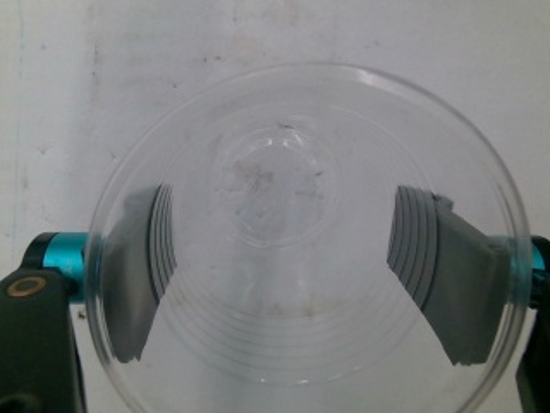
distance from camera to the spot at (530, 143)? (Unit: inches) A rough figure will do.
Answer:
~8 inches
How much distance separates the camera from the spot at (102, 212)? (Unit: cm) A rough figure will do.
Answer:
~19 centimeters
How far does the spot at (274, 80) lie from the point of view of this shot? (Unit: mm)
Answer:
~189 millimeters
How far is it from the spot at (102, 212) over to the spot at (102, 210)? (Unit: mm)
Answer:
~1 millimeter
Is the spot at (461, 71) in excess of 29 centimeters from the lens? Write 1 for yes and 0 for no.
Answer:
0
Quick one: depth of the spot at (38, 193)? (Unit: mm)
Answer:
~185 millimeters
